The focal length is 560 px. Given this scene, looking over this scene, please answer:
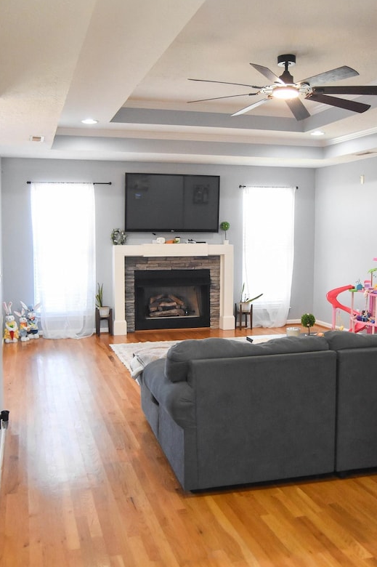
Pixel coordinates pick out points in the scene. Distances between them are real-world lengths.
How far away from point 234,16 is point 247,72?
144 centimetres

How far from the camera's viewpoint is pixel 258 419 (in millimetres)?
3324

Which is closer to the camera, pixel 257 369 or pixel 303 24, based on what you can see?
pixel 257 369

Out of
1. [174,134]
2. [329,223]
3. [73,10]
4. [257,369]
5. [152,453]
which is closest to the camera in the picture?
[73,10]

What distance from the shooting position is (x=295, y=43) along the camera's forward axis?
446 centimetres

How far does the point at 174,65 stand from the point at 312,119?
2457 mm

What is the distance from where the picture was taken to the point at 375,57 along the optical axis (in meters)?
4.74

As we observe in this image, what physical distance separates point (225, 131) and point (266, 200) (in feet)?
6.67

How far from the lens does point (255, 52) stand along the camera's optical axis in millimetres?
4670

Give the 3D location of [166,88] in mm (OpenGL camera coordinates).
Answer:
(-228, 2042, -5790)

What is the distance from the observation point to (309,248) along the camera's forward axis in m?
9.08

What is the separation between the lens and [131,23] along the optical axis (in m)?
3.20

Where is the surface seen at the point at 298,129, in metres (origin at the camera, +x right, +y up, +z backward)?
(1.40, 1.97, -7.04)

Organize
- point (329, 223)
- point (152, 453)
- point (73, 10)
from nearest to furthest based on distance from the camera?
point (73, 10) → point (152, 453) → point (329, 223)

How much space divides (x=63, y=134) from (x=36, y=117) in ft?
7.57

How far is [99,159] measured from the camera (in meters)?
7.96

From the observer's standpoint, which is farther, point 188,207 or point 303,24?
point 188,207

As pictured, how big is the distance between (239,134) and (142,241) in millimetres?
2201

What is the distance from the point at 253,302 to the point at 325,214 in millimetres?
1798

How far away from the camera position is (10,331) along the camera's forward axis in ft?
25.0

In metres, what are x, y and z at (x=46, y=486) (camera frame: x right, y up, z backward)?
(-0.87, -1.24, -3.46)

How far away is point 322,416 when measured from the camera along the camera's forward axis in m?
3.42

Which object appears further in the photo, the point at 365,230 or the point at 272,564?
the point at 365,230
